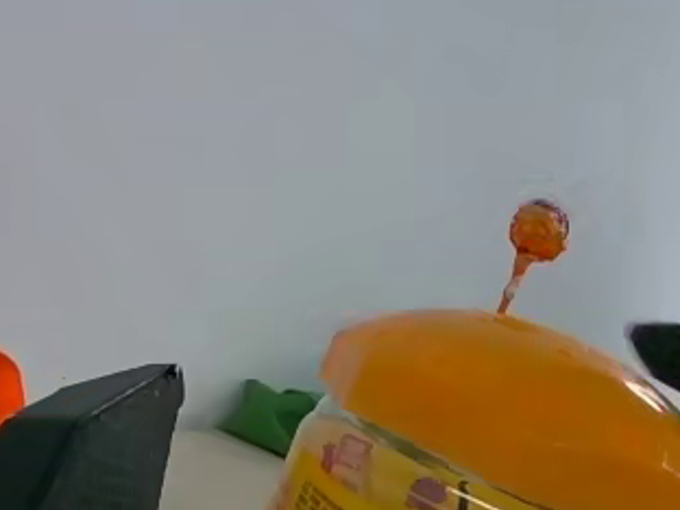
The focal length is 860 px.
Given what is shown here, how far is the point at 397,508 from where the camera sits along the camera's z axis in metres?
0.196

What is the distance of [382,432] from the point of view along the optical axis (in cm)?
20.7

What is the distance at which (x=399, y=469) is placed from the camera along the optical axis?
0.199 meters

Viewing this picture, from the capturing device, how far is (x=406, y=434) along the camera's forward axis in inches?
8.00

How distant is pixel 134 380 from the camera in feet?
0.309

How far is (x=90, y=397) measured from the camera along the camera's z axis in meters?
0.084

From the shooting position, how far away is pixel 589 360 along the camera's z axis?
0.209 m

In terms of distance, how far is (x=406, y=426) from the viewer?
20.4cm

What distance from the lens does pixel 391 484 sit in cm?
19.8
